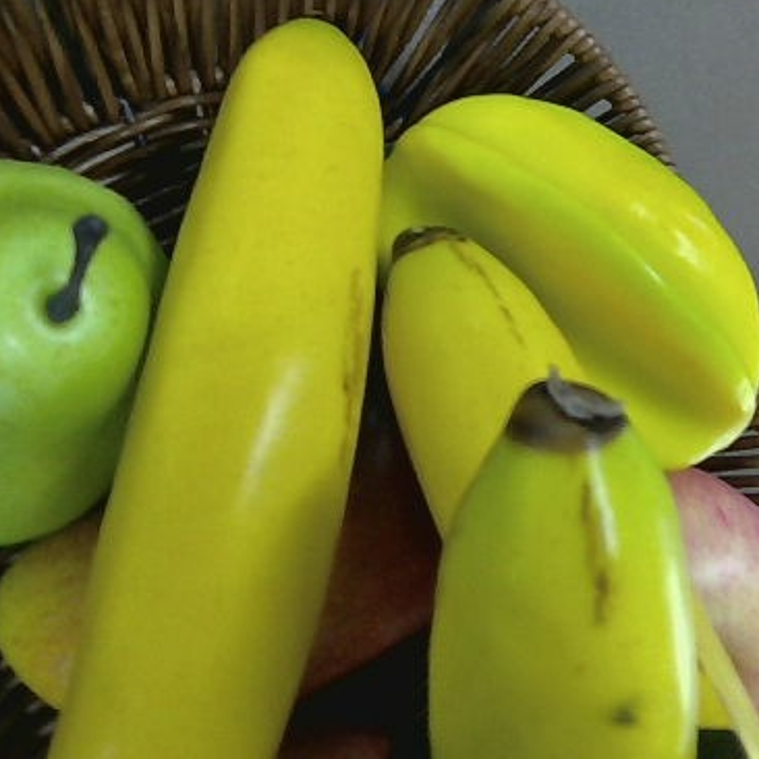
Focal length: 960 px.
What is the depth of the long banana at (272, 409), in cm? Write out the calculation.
Real span: about 3.7 cm
Edges: (142, 378), (355, 429)
Span in pixels = sqrt((355 - 142)^2 + (429 - 378)^2) = 219 px
Depth = focal length * real span / span in pixels = 960 * 3.7 / 219 = 16.2 cm
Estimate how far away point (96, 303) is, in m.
0.162
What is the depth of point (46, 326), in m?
0.158
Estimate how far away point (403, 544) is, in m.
0.173
